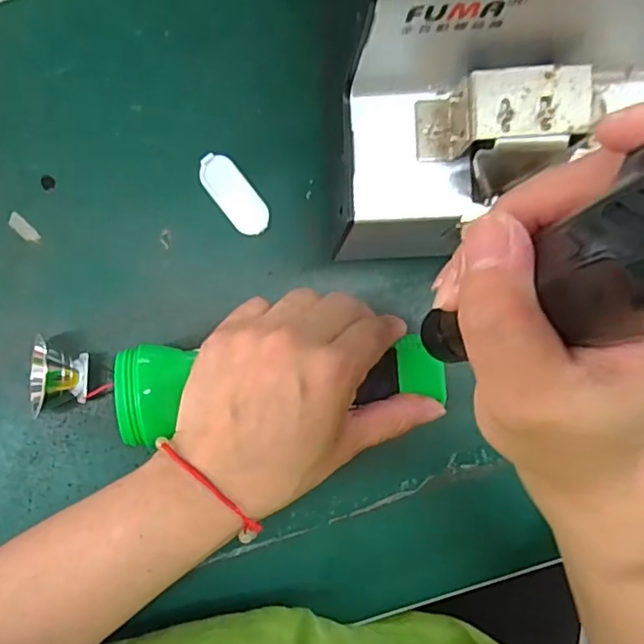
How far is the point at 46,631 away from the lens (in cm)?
22.0

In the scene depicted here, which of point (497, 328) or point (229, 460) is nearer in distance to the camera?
point (497, 328)

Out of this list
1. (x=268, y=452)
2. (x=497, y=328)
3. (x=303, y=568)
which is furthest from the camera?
(x=303, y=568)

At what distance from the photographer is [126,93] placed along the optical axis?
0.336 metres

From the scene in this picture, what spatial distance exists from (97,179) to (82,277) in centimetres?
5.7

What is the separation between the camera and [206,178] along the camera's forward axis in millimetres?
332

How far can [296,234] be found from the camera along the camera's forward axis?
1.095 ft

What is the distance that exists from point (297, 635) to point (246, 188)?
237 millimetres

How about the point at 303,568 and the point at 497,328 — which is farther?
the point at 303,568

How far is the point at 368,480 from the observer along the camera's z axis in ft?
1.064

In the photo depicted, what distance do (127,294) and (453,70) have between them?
19.2cm

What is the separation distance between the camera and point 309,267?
1.096 feet

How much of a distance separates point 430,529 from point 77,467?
202 mm

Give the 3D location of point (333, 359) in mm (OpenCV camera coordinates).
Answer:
(3, 16, 241)

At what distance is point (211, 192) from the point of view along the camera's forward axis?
33.1 cm

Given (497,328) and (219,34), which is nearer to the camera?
(497,328)

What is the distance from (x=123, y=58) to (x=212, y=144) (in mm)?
74

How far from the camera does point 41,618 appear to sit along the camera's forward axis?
21.9cm

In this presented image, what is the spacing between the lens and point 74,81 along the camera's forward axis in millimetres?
336

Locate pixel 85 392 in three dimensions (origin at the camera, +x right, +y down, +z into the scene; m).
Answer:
(-0.130, 0.039, 0.298)

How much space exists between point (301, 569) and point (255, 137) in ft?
0.804

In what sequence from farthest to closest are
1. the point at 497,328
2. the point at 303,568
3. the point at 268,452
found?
the point at 303,568 → the point at 268,452 → the point at 497,328

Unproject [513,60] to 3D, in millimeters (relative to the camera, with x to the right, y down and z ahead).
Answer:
(76, -105, 266)
